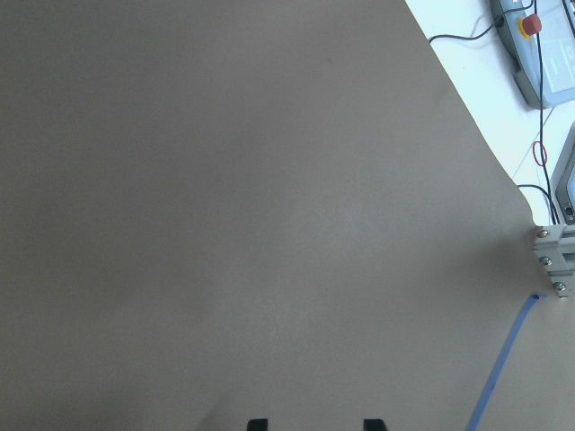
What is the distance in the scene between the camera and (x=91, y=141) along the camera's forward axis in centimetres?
20.0

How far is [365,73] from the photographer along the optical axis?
31.3 cm

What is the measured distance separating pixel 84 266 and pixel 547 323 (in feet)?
1.326

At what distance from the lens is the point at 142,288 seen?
20.1 cm

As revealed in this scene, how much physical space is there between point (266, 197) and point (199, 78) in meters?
0.077

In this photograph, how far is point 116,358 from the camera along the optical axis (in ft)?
0.624

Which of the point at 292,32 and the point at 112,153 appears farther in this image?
the point at 292,32

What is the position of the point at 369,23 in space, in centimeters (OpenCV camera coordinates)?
(6.4, -15.1, 32.5)

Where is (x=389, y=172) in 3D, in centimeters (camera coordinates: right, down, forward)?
(7.5, -3.4, 31.0)

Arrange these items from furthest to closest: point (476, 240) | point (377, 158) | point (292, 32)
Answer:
point (476, 240)
point (377, 158)
point (292, 32)

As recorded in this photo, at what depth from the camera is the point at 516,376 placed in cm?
35.5

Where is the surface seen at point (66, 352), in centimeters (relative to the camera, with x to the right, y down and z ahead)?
(-9.6, 5.8, 18.0)

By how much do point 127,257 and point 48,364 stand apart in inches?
2.16

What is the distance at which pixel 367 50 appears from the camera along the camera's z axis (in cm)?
31.9

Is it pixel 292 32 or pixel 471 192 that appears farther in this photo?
pixel 471 192

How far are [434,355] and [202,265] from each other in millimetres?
189

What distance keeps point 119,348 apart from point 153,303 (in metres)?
0.025

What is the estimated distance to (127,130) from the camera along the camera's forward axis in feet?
0.689

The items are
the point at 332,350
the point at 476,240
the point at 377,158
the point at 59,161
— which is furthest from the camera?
the point at 476,240

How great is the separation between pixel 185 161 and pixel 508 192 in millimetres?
314

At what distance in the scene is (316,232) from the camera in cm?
26.4

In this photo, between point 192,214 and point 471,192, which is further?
point 471,192

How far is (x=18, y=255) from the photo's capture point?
17.6 centimetres
